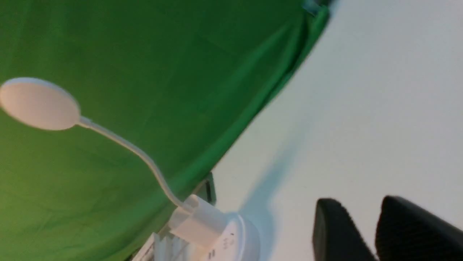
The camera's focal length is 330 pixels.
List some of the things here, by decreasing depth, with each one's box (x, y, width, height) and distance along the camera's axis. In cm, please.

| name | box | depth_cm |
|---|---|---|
| green cloth curtain | [0, 0, 328, 261] | 63.9 |
| white plastic object | [168, 195, 59, 54] | 46.3 |
| white plastic object | [199, 214, 61, 47] | 42.8 |
| white plastic object | [0, 78, 80, 52] | 38.3 |
| white desk lamp | [0, 78, 260, 183] | 38.2 |

